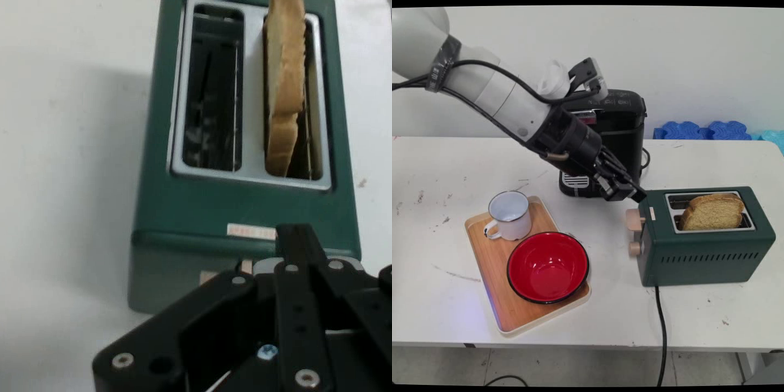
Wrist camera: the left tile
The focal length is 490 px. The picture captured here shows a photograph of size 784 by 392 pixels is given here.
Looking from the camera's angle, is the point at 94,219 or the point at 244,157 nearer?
the point at 244,157

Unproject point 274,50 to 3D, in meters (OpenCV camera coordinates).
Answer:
(0.045, -0.085, 0.288)

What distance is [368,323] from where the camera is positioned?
0.111m

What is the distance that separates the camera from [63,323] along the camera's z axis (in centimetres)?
38.0

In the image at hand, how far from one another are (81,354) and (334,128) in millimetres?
243

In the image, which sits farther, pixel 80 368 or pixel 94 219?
pixel 94 219

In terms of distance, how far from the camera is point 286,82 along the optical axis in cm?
25.7

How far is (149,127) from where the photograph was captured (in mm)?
290

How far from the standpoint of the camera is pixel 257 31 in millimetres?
332

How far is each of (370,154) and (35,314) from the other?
34.3 cm

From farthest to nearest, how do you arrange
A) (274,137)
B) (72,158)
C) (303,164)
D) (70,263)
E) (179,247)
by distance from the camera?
(72,158), (70,263), (303,164), (274,137), (179,247)

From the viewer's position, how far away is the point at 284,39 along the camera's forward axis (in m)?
0.262

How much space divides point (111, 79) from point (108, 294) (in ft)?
0.714

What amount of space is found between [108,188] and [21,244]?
8.4 cm

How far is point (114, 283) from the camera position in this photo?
399mm

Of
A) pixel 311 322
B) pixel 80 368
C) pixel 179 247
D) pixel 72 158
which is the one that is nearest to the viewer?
pixel 311 322

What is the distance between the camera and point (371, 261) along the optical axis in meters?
0.439

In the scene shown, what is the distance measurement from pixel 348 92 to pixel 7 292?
386mm

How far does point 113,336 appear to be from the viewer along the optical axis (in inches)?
14.98

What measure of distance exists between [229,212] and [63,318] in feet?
0.616

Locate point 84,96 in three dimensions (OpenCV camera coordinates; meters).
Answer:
(-0.107, -0.095, 0.480)

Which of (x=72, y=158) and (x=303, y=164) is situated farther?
(x=72, y=158)

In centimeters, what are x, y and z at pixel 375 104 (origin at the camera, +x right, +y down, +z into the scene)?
(19.3, -9.9, 52.6)
